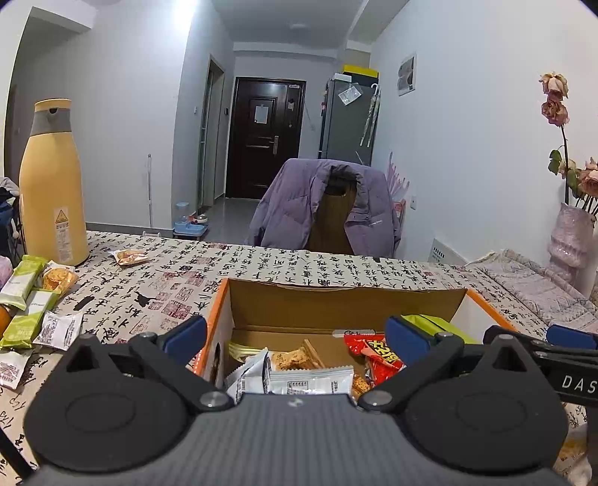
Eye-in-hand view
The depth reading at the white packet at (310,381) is 0.19 m.
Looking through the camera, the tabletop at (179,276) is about 0.43 m away.
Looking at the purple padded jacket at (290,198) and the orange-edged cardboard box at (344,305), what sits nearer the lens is the orange-edged cardboard box.
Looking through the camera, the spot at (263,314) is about 0.32 m away.
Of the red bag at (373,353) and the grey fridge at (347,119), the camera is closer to the red bag.
